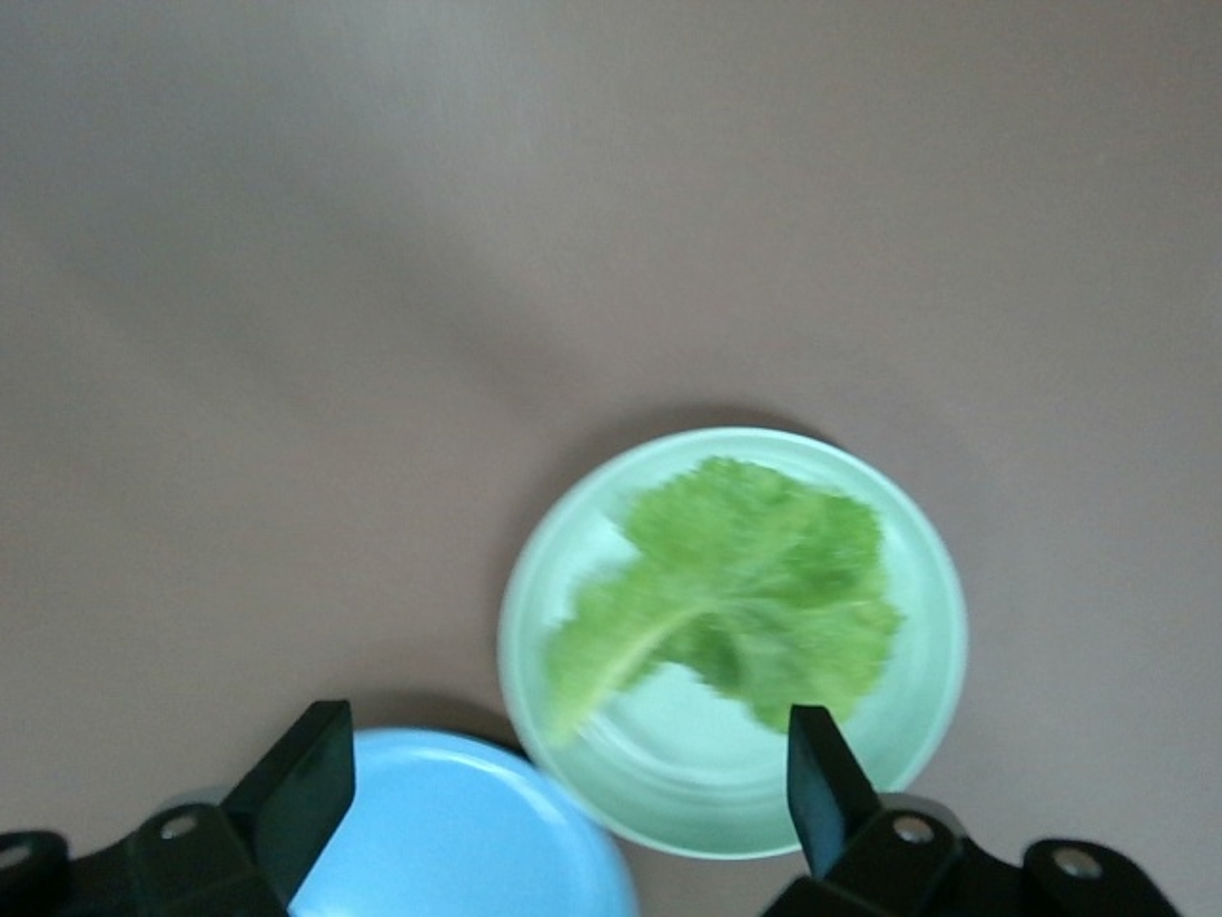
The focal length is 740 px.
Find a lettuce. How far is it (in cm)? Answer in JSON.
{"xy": [753, 583], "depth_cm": 32.7}
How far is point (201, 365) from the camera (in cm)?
33.1
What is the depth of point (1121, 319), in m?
0.322
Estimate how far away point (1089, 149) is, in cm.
31.0
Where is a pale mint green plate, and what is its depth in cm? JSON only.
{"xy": [673, 765], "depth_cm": 35.1}
